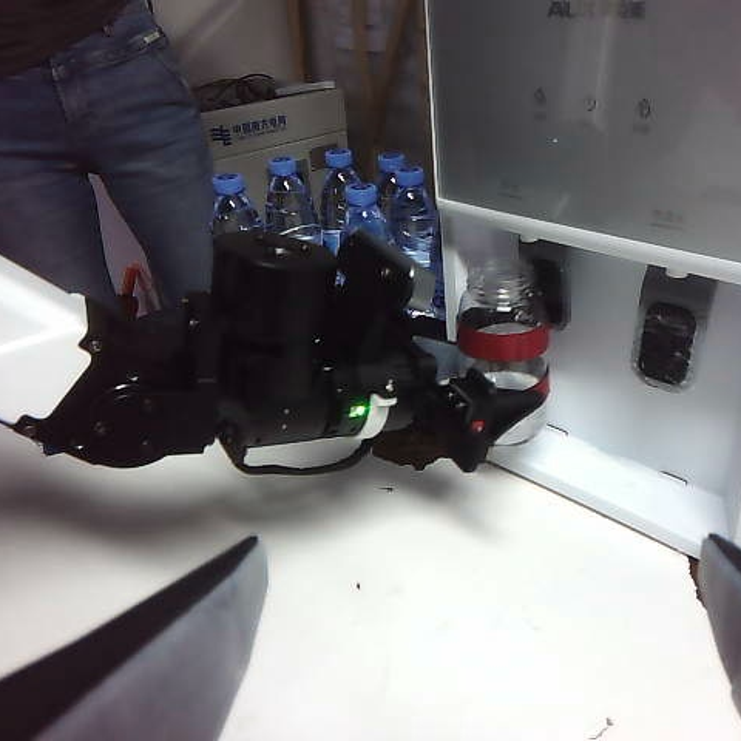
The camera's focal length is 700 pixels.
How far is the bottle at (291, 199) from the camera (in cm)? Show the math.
Actual span ≈ 5.3 cm
Edges: (266, 199), (311, 199)
Span in pixels = 311 − 266 = 45 px
Depth = focal length × actual span / span in pixels = 700 × 5.3 / 45 = 82.4 cm
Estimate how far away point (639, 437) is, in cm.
53.3
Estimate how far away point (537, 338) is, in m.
0.467
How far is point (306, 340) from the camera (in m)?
0.379
